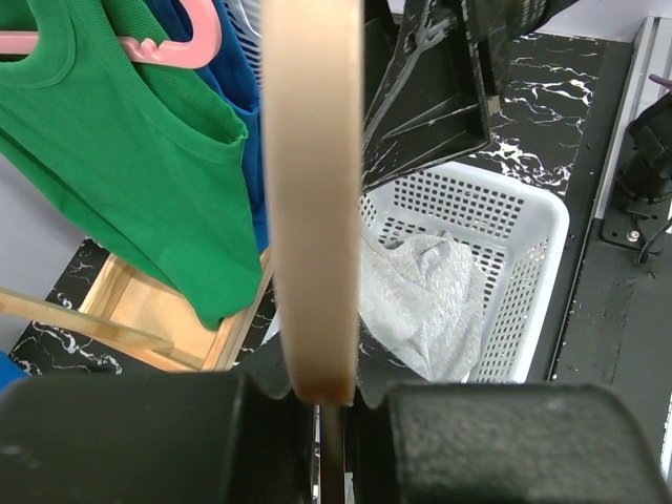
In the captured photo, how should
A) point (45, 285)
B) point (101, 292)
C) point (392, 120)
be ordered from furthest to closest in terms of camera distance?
point (45, 285) > point (101, 292) > point (392, 120)

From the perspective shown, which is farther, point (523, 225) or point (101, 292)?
point (101, 292)

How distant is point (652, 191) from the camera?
0.513m

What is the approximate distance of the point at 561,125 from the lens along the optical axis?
0.612m

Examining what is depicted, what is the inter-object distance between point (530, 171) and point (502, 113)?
112 millimetres

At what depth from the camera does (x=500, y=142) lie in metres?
0.620

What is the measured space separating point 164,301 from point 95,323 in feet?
0.562

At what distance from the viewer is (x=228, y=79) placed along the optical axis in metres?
0.365

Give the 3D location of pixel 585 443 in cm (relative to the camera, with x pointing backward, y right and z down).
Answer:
(-3.1, 1.9, 1.4)

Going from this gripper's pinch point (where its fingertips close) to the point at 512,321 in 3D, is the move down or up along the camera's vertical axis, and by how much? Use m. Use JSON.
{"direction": "down", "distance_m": 0.055}

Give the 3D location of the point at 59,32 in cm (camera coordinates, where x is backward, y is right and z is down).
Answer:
(-26.4, -18.1, -14.6)

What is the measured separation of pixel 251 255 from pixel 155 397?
1.562ft

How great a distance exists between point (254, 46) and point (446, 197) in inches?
11.66

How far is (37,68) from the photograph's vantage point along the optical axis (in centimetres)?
30.5

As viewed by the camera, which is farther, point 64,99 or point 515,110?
point 515,110

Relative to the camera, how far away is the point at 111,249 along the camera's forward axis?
1.778 ft

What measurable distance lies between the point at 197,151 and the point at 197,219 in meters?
0.120

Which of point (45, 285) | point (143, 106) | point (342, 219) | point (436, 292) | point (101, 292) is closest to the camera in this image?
point (342, 219)

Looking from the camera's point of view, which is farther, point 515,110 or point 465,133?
point 515,110

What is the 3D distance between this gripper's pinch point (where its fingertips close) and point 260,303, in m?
0.461

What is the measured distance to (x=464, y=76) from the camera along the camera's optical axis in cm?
19.3

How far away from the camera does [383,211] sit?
601mm

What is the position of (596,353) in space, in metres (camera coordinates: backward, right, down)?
(-0.486, 0.311, 0.117)

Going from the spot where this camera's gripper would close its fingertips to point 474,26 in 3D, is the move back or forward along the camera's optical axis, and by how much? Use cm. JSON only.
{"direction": "forward", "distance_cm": 2.7}

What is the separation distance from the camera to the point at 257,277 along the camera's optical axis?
52.2 cm

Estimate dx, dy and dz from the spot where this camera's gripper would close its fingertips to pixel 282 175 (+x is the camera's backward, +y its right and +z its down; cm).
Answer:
(10.5, -0.4, -2.8)

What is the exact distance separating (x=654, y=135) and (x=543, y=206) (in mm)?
142
